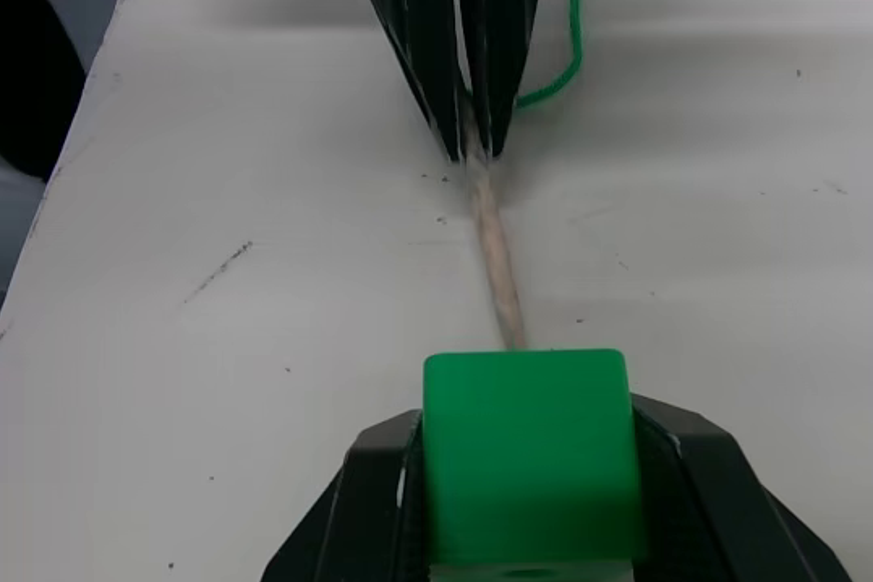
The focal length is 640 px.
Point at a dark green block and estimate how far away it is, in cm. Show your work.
Location: (528, 456)
Opposite edges: (426, 471), (637, 456)
Size in the image = sqrt((637 - 426)**2 + (471 - 456)**2) = 212 px
Actual size ~ 2.6 cm
Distance from the camera = focal length * actual size / size in the image = 640 * 2.6 / 212 = 7.8 cm
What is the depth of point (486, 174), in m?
0.13
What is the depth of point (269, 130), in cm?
14.0
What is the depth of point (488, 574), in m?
0.08
